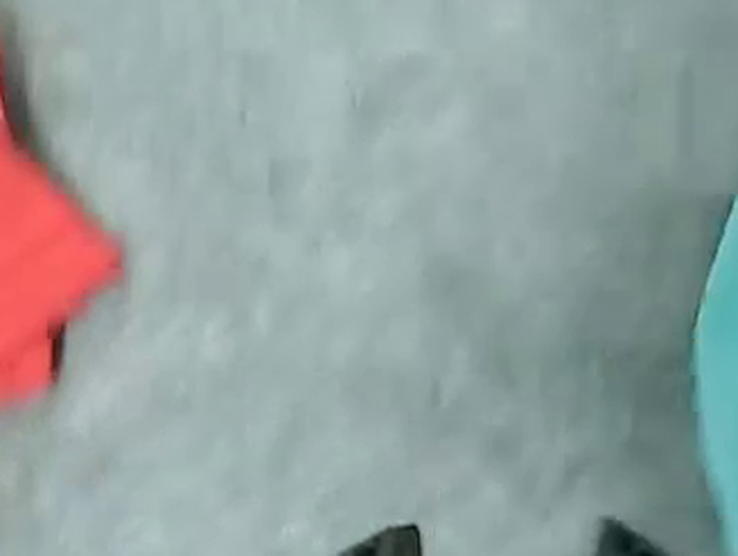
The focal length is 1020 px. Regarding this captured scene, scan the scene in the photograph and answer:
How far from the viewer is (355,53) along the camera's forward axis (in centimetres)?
27.9

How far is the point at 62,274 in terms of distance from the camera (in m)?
0.28

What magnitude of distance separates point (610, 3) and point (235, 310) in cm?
12.4

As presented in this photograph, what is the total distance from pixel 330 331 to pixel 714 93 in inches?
4.42

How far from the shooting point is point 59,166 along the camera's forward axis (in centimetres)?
29.4

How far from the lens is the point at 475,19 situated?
0.27 metres

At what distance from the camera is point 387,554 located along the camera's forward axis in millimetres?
123

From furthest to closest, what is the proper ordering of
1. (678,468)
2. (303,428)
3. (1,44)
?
(1,44), (303,428), (678,468)

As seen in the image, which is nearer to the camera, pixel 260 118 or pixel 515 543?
pixel 515 543

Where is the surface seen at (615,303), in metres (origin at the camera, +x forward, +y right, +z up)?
(0.243, 0.060, -0.006)

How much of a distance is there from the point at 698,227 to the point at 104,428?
15.9 centimetres

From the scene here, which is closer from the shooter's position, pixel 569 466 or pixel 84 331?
pixel 569 466

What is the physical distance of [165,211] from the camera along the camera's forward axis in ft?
0.93

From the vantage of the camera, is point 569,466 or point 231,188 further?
point 231,188

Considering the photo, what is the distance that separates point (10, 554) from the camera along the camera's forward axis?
0.27 m

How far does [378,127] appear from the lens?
27.2cm

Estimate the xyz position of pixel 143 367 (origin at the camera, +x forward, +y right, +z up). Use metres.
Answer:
(0.273, -0.058, -0.024)

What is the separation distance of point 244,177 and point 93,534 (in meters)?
0.10

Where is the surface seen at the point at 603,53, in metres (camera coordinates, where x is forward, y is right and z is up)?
(0.260, 0.060, 0.057)

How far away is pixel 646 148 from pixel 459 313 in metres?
0.06

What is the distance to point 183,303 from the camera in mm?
274

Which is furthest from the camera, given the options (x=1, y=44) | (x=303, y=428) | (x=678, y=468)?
(x=1, y=44)
